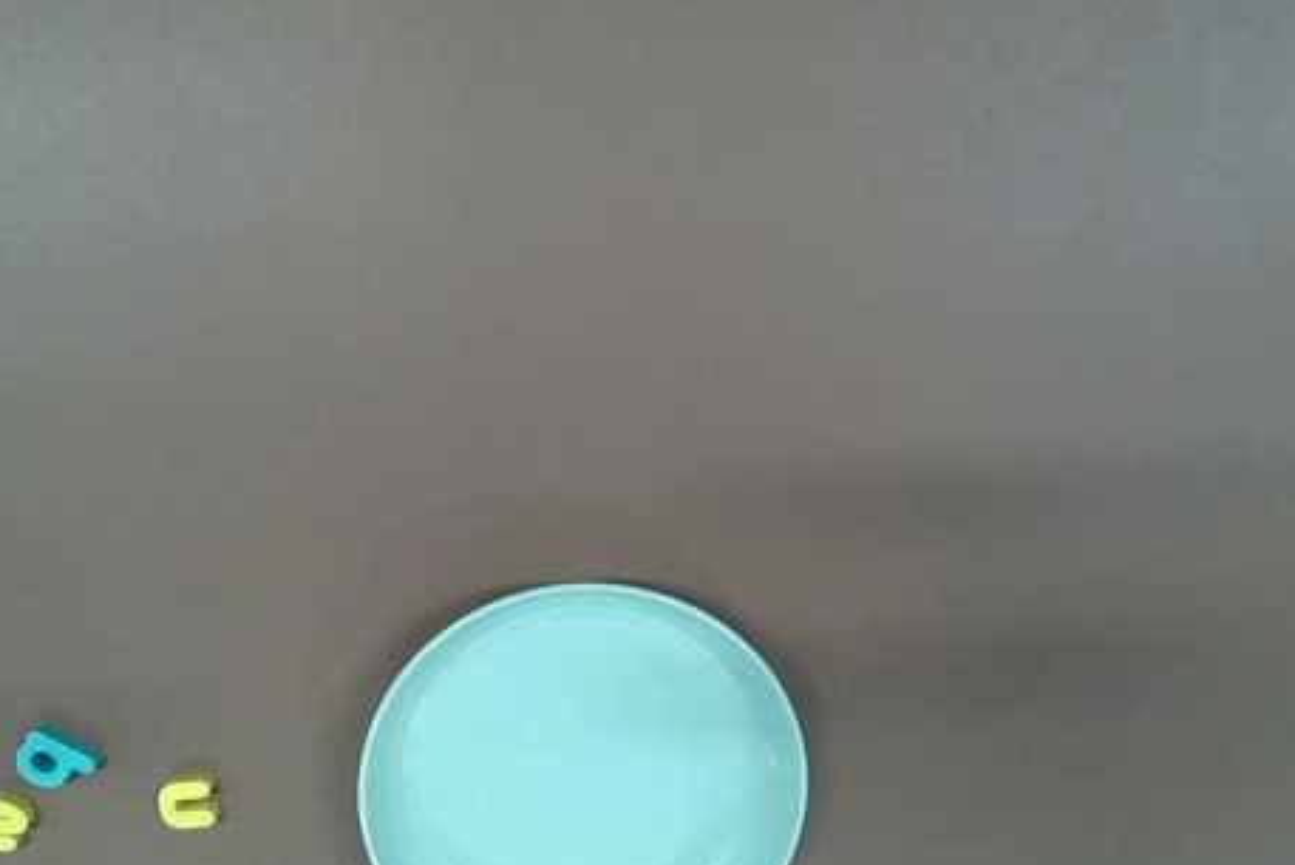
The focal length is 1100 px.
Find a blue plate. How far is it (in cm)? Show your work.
Position in the image: (587, 778)
Edge pixels: (361, 788), (806, 788)
Size in pixels = 806 − 361 = 445 px
Real size ≈ 19.7 cm
Distance = focal length × real size ÷ size in pixels = 1100 × 19.7 ÷ 445 = 48.7 cm
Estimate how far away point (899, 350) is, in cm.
46.4
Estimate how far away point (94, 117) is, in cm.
42.7
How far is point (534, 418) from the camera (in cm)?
46.5
